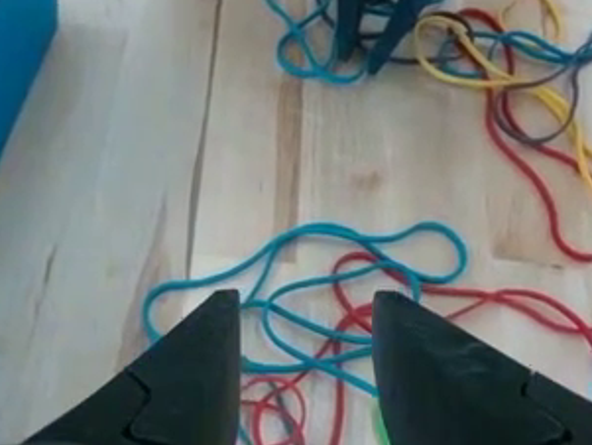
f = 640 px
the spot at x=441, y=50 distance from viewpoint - 33.2 centimeters
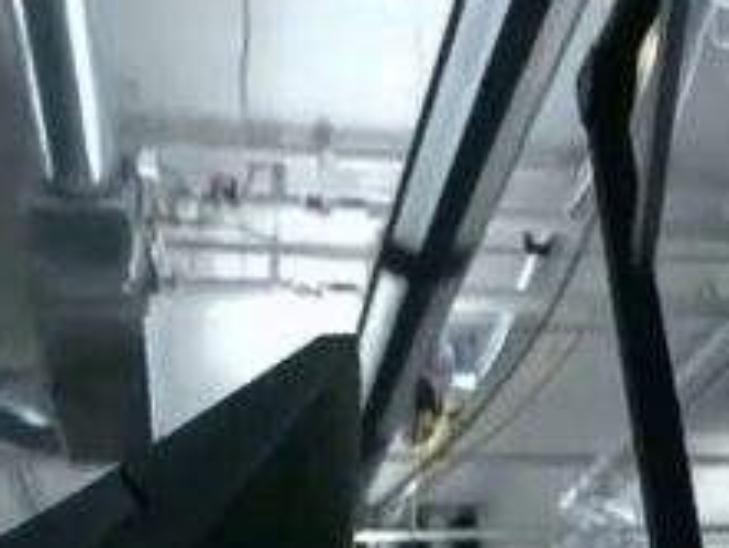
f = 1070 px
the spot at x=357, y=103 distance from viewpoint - 189.9 centimeters
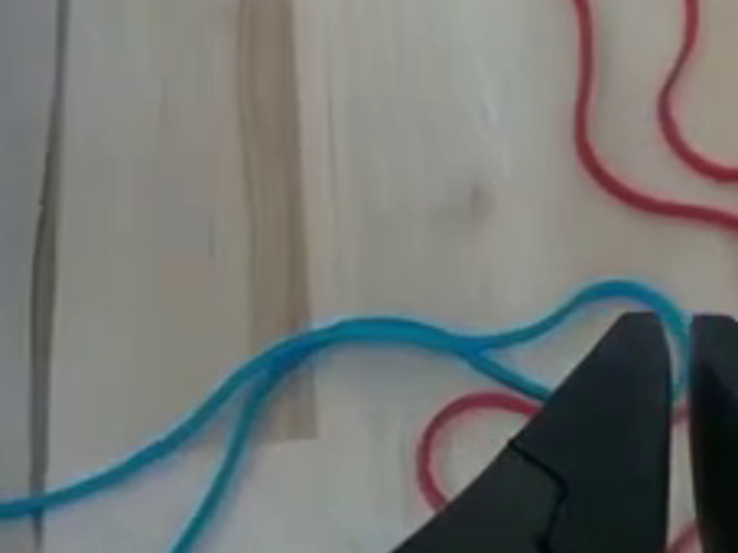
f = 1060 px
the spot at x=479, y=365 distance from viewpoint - 20.1 centimeters
